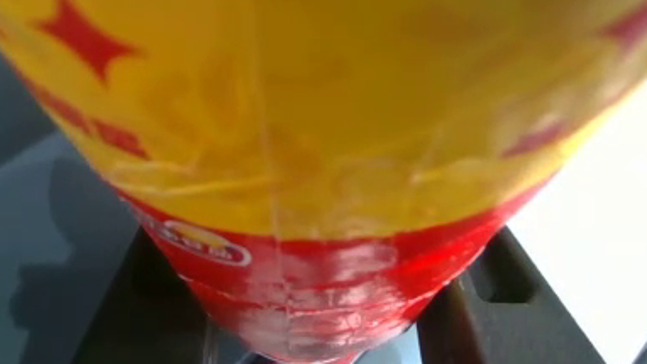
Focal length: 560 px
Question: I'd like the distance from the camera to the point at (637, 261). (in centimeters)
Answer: 39.0cm

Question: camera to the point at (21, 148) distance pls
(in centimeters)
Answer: 23.2cm

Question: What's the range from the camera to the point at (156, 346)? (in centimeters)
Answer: 7.5cm

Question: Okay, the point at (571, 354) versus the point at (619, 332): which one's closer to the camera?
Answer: the point at (571, 354)

